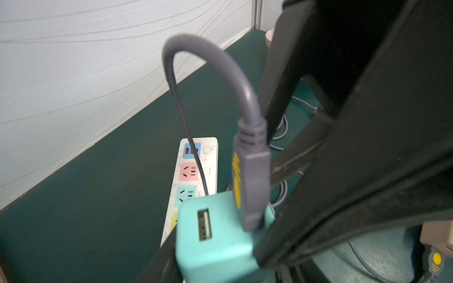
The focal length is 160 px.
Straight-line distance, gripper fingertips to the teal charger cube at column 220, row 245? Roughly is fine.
4 centimeters
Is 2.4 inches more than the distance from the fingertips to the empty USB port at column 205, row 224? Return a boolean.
true
